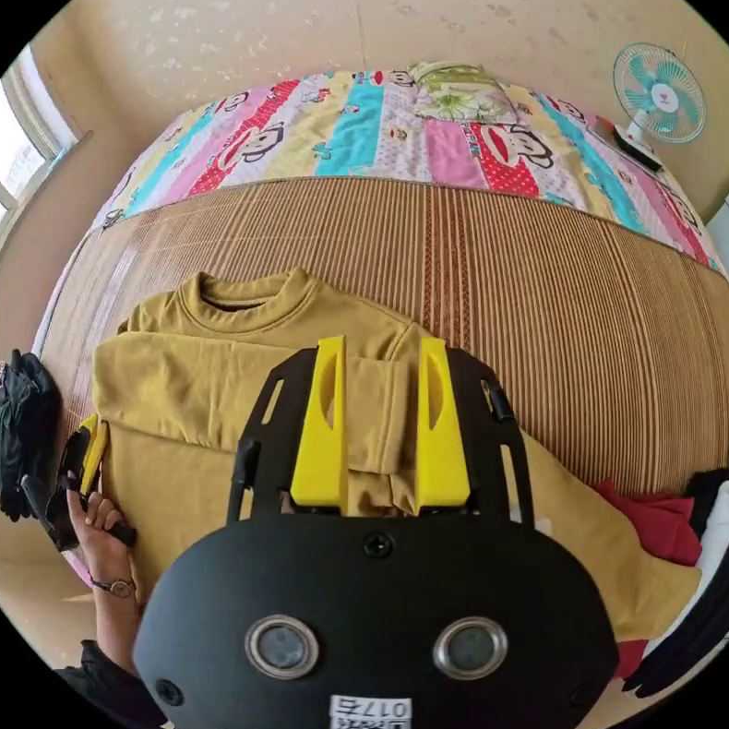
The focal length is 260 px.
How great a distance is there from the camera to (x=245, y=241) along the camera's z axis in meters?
0.41

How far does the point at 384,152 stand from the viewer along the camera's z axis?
18.16 inches

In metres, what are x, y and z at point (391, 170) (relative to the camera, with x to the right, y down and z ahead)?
(0.054, -0.398, 0.438)

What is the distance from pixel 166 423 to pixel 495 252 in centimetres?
58.0

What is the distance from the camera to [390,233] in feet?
1.27

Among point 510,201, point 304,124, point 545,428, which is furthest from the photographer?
point 304,124

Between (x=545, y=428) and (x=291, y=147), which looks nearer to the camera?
(x=545, y=428)

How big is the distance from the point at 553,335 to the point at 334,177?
1.613 ft

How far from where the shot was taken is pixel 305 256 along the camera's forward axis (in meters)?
0.39

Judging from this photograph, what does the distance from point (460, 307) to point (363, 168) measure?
1.211 ft

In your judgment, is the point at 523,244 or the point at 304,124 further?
the point at 304,124

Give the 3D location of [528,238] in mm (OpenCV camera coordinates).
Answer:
(287, -216, 363)

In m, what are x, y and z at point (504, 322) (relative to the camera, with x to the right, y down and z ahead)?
(0.200, -0.058, 0.333)

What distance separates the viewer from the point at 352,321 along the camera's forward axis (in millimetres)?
348

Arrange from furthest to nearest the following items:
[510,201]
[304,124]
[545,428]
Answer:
[304,124]
[510,201]
[545,428]

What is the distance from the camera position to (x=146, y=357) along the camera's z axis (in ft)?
1.12

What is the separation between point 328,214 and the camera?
1.341 ft

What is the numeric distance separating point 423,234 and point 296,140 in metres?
0.47

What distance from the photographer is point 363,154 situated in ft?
1.52

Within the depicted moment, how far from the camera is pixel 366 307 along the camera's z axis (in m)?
0.35

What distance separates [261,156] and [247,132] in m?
0.23

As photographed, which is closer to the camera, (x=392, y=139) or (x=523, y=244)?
(x=523, y=244)

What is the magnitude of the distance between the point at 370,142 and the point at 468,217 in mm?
333
